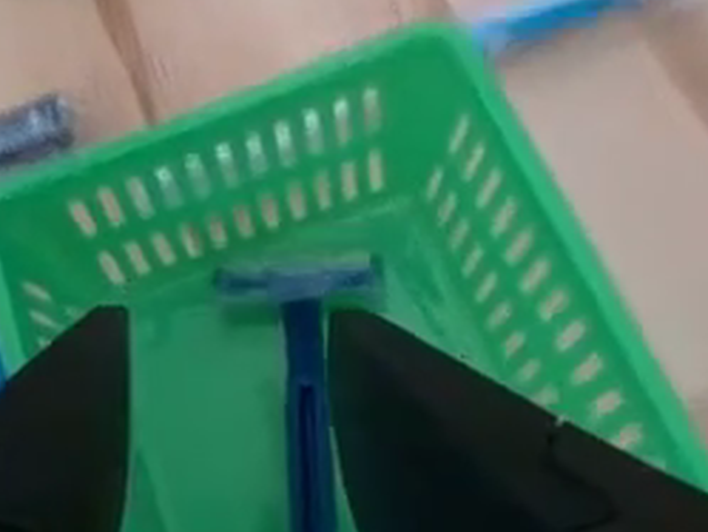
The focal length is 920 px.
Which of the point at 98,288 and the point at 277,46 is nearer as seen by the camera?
the point at 98,288

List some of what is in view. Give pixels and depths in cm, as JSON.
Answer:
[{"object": "slotted green plastic basket", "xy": [504, 246], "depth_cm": 20.6}, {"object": "slim blue razor", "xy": [302, 416], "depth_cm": 22.2}]

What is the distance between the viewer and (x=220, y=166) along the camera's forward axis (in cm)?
20.5

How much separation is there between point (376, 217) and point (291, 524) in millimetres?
77

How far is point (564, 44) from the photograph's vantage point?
264 mm

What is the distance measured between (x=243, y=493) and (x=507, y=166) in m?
0.096

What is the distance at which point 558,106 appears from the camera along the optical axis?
10.13 inches

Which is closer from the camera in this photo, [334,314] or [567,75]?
[334,314]

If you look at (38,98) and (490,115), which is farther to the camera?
(38,98)

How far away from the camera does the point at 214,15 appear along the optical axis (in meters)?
0.266

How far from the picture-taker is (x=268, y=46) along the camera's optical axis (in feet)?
0.862

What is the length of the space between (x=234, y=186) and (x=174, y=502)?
0.249ft

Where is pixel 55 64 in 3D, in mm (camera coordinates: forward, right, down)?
(260, -88, -60)

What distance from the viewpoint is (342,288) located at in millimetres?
230

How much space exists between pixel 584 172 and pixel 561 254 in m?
0.073

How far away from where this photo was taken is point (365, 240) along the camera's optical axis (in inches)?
9.36

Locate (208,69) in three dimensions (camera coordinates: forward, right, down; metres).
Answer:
(0.260, -0.042, -0.056)

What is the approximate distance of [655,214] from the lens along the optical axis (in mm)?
248
